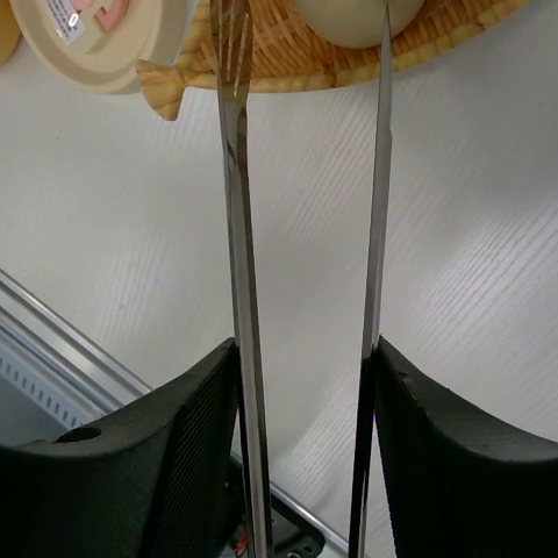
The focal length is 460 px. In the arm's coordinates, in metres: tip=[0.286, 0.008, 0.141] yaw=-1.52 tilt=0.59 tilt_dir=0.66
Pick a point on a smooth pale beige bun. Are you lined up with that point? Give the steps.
Smooth pale beige bun: pixel (350, 23)
Where the gripper would land: (385, 238)
Gap right in the image ≈ -0.014 m
Gap up in the image ≈ 0.103 m
Image right, in the arm's axes = (cos(yaw), sin(yaw)) = (cos(-1.52), sin(-1.52)) = (0.051, -0.999)
Image up, in the arm's axes = (-sin(yaw), cos(yaw)) = (0.999, 0.051)
Move = gap right × image right + gap up × image up = -0.014 × (0.051, -0.999) + 0.103 × (0.999, 0.051) = (0.102, 0.019) m
Target = tip + move = (0.286, 0.008) + (0.102, 0.019) = (0.388, 0.027) m
Distance to move = √(0.102² + 0.019²) = 0.104 m
Lined up (within 0.02 m)? 0.104 ≥ 0.02, so no
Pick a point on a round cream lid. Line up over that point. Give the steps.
Round cream lid: pixel (91, 41)
Where the gripper would land: (385, 238)
Gap right in the image ≈ -0.179 m
Gap up in the image ≈ 0.102 m
Image right, in the arm's axes = (cos(yaw), sin(yaw)) = (cos(-1.52), sin(-1.52)) = (0.051, -0.999)
Image up, in the arm's axes = (-sin(yaw), cos(yaw)) = (0.999, 0.051)
Move = gap right × image right + gap up × image up = -0.179 × (0.051, -0.999) + 0.102 × (0.999, 0.051) = (0.093, 0.184) m
Target = tip + move = (0.286, 0.008) + (0.093, 0.184) = (0.379, 0.192) m
Distance to move = √(0.093² + 0.184²) = 0.206 m
Lined up before the move (within 0.02 m)? 0.206 ≥ 0.02, so no
